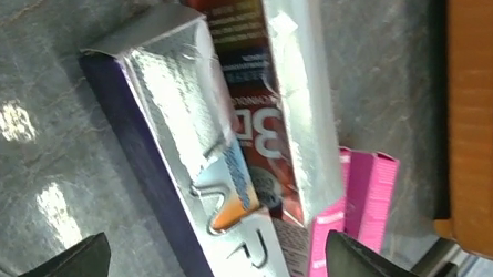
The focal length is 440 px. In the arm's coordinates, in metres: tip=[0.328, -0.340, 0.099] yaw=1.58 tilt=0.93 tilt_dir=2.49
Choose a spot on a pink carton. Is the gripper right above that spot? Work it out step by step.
Pink carton: at (373, 171)
Going straight down, the gripper lands at: (104, 200)
Gap right in the picture: about 0.186 m
Gap up in the picture: about 0.000 m
Picture right, in the arm's axes = (cos(yaw), sin(yaw)) = (cos(1.58), sin(1.58)) = (-0.009, 1.000)
Picture up, in the arm's axes = (-sin(yaw), cos(yaw)) = (-1.000, -0.009)
Move = gap right * picture right + gap up * picture up = 0.186 * (-0.009, 1.000) + 0.000 * (-1.000, -0.009) = (-0.002, 0.186) m
Goal = tip + move = (0.328, -0.340) + (-0.002, 0.186) = (0.326, -0.154) m
Distance to move = sqrt((-0.002)^2 + 0.186^2) = 0.186 m
Lined up (within 0.02 m)? 0.186 >= 0.02, so no
